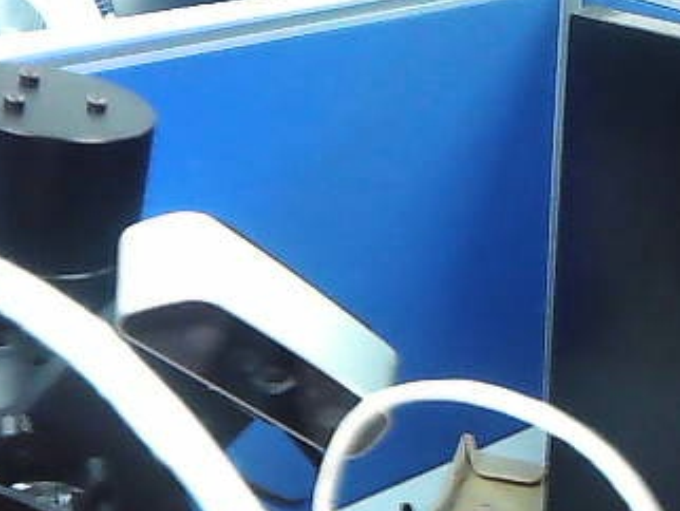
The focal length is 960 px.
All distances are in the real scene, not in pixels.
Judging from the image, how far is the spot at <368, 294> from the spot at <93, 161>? 21.7 inches
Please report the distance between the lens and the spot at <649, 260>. 18.8 inches
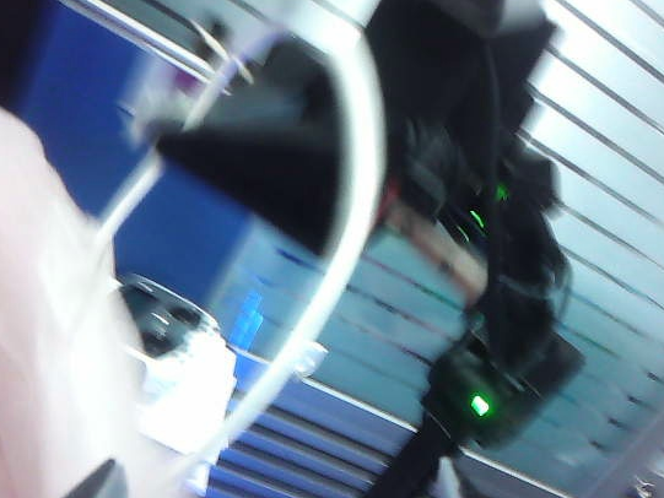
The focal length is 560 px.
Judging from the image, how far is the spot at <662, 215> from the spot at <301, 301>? 23.0 inches
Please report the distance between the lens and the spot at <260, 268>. 34.4 inches
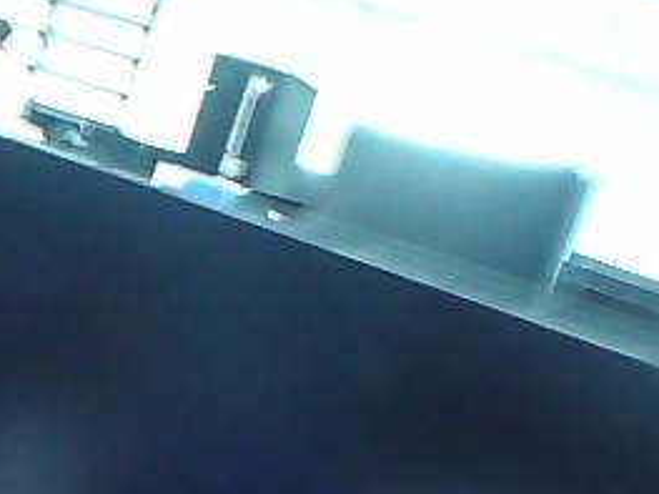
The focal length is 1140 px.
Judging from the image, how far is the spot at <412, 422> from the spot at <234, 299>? 3.4 inches
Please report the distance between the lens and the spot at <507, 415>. 17.3 inches
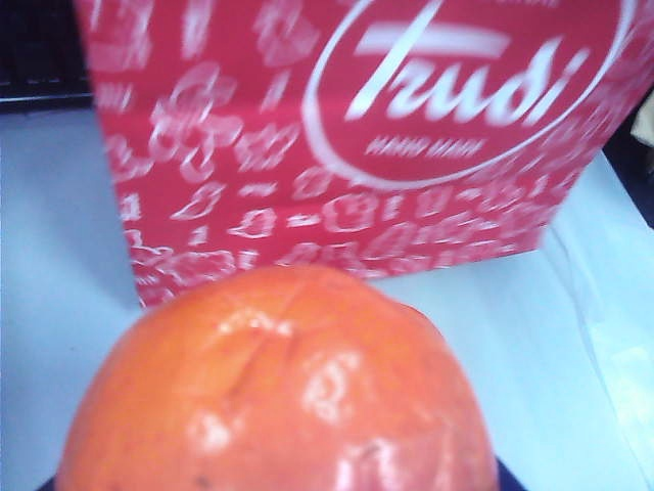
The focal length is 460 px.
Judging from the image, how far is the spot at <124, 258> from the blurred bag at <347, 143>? 5.9 inches
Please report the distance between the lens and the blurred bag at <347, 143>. 6.8 inches
